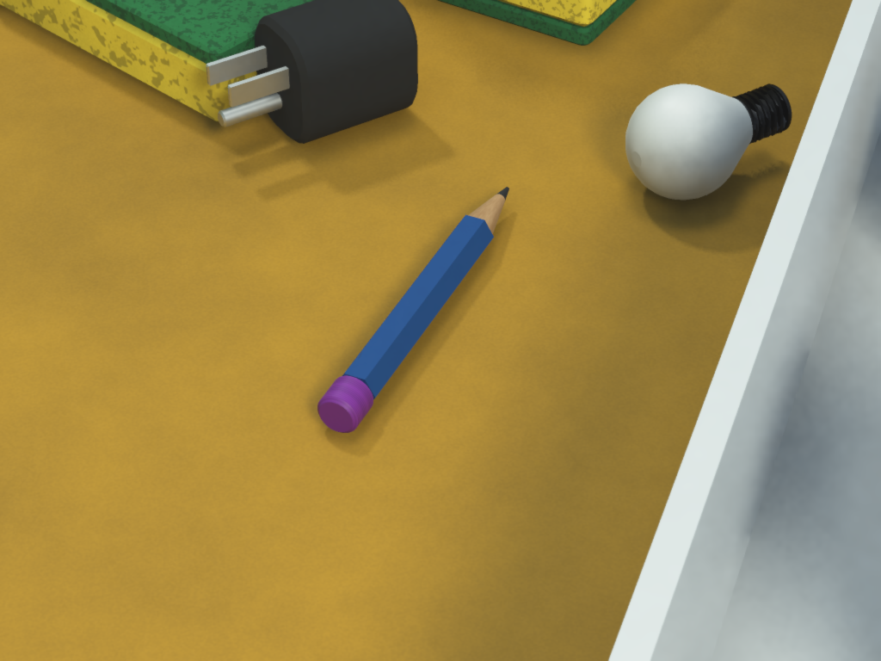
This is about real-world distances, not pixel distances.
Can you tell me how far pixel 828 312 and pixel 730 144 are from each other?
5.6 centimetres

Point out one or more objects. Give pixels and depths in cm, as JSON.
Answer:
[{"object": "pencil", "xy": [409, 319], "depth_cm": 52.7}, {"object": "plug", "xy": [323, 67], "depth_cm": 58.4}]

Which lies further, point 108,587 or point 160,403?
point 160,403

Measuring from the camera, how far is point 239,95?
583mm

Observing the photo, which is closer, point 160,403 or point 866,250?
point 160,403

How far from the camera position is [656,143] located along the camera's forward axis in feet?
1.852

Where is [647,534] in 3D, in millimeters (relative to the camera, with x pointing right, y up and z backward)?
(47, -46, -484)

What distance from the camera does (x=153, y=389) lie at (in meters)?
0.522

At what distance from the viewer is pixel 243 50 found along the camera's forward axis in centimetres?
60.2

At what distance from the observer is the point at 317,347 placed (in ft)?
1.755

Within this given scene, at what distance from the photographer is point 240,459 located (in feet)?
1.650

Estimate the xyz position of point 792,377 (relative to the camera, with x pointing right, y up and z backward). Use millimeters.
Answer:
(82, -11, -499)

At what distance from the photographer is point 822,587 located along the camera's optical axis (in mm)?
467

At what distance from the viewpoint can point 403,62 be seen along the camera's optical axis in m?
0.598

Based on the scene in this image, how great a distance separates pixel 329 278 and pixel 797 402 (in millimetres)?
126

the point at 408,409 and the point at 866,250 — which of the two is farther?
the point at 866,250

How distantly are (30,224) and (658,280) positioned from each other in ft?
0.551

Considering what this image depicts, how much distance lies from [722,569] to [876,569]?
0.173ft
